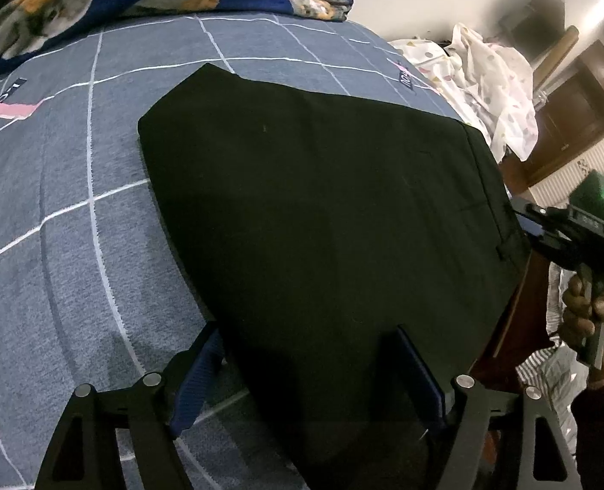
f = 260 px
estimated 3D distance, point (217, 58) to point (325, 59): 6 inches
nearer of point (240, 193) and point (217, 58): point (240, 193)
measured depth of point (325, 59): 11 inches
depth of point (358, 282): 5 inches
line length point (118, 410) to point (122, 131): 6 inches
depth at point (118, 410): 2 inches
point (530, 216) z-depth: 8 inches
